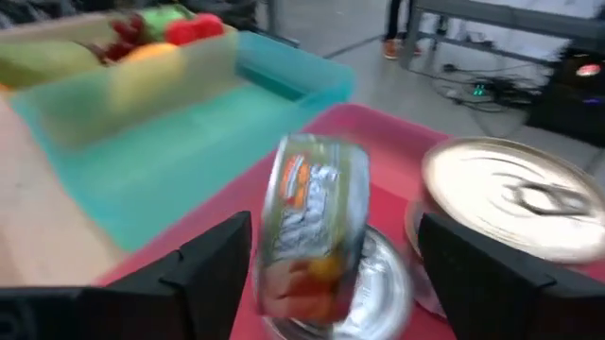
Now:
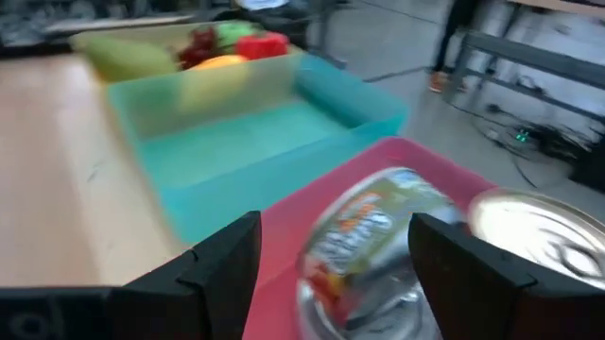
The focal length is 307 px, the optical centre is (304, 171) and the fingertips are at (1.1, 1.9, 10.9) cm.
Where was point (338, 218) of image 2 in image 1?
[285, 197]
